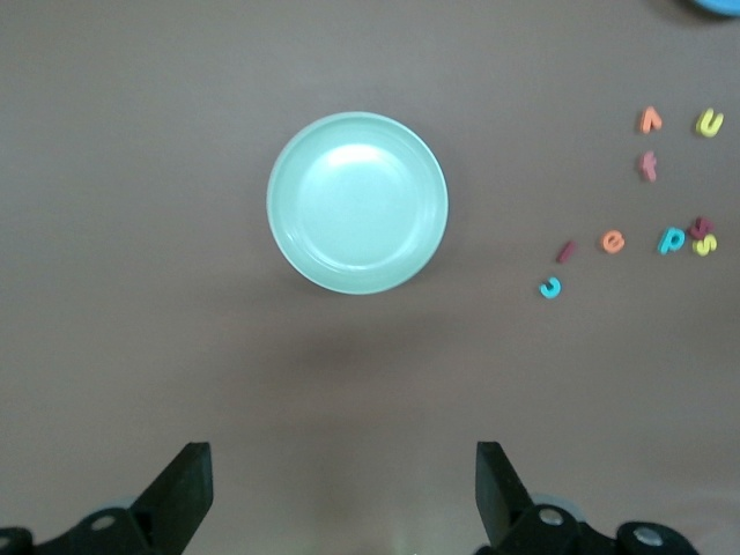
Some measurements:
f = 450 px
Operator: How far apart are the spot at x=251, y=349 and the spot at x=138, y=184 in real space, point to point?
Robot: 9.0 in
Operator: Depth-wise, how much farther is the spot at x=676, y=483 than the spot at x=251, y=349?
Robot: 3.4 in
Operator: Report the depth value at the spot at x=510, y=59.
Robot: 19.3 in
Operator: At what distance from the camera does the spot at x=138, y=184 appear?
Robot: 19.6 in
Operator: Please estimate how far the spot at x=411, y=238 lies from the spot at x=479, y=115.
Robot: 6.2 in
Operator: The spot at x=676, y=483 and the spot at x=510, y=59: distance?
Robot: 24.6 in
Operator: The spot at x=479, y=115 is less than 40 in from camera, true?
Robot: yep
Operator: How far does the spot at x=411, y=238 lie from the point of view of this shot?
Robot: 20.5 in
